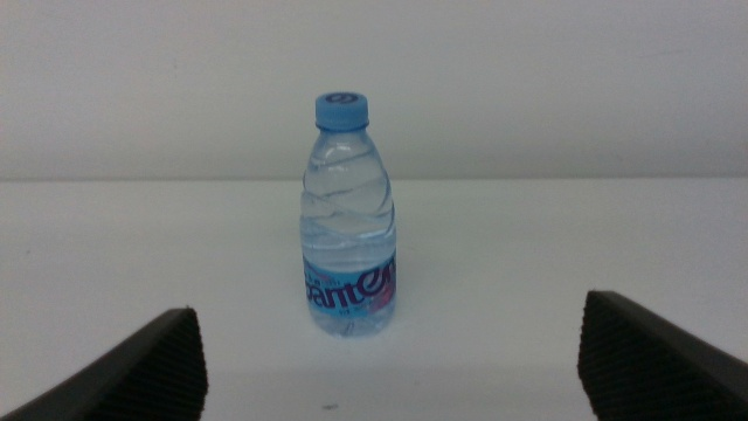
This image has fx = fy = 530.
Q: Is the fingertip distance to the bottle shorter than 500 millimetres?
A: yes
